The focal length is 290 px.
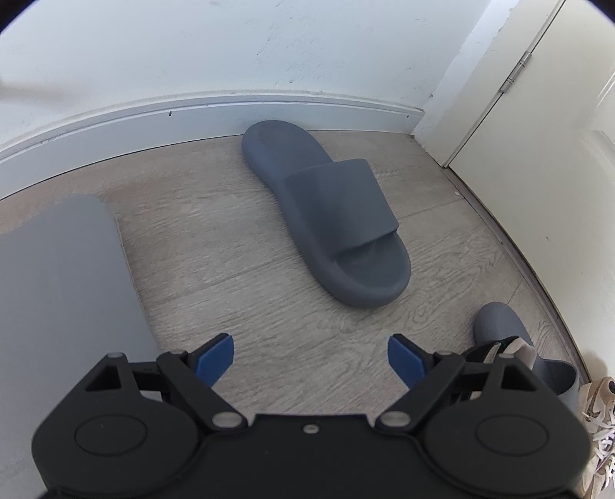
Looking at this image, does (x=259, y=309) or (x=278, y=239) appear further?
(x=278, y=239)

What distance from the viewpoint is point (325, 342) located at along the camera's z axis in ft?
0.782

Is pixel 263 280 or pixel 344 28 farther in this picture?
pixel 344 28

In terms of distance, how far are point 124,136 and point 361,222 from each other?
0.274 m

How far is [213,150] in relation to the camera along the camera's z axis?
317mm

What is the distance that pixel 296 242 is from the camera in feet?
0.902

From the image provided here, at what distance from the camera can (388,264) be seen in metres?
0.272

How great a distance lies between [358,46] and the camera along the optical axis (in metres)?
0.318

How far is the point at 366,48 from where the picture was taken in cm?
32.7

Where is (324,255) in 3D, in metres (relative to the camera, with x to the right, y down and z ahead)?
(0.010, -0.009, 0.251)

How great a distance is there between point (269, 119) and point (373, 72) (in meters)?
0.191

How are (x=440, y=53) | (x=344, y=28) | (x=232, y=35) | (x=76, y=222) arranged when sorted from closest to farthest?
(x=76, y=222)
(x=232, y=35)
(x=344, y=28)
(x=440, y=53)

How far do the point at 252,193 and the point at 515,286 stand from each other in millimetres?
448

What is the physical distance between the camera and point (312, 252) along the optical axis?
25.7cm

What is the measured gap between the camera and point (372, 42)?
0.319 metres

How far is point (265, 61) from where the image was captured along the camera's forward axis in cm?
28.0

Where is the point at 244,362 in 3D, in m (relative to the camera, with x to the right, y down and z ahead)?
(-0.052, 0.073, 0.206)

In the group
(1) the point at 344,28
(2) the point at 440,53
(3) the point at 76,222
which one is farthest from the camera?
(2) the point at 440,53

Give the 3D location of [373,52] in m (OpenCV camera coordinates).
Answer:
(0.091, -0.321, 0.337)

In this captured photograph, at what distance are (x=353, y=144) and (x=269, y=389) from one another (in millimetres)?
390

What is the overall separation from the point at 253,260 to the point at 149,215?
113 millimetres

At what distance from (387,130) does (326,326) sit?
0.445m
